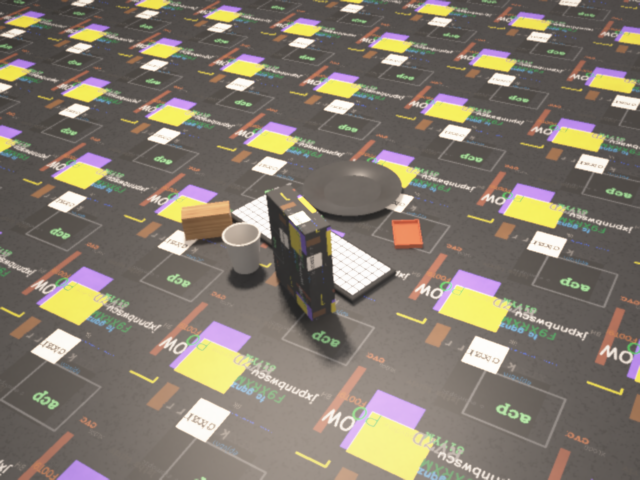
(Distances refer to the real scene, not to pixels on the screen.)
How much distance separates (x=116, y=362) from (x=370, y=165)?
32.43 inches

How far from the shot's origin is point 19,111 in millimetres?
2226

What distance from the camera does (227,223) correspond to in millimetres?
1624

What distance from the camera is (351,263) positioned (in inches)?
59.53

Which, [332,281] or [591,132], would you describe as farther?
[591,132]

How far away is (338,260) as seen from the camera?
60.13 inches

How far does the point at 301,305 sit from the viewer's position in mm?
1430

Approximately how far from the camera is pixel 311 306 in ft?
4.52

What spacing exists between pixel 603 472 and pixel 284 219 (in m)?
0.69

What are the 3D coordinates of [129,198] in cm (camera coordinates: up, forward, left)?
(10.5, 179.4, 48.4)

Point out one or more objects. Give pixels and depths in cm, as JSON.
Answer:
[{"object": "cup", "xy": [245, 253], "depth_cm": 148.7}, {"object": "plate", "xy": [352, 187], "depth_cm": 176.7}]

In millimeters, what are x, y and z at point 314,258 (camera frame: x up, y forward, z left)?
(-34, 1314, 10)

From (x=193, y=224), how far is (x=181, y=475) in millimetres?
633

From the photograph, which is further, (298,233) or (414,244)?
(414,244)

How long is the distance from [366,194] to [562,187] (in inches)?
18.77

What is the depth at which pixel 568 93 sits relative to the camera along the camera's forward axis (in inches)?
82.85

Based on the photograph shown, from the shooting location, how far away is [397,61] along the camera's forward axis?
7.732 feet

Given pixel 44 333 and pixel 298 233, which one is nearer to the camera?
pixel 298 233
